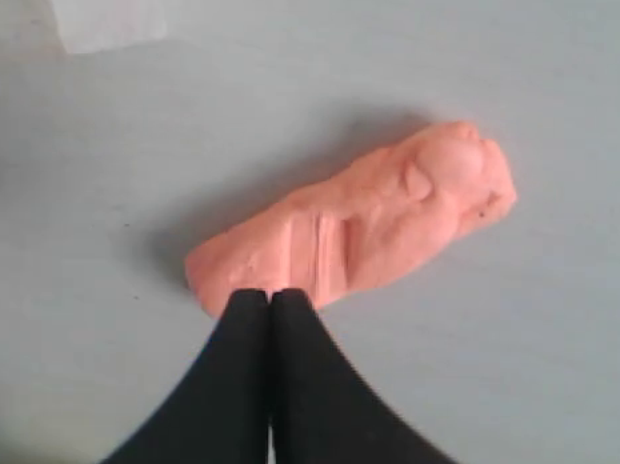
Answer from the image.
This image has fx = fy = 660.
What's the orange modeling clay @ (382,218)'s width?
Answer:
3cm
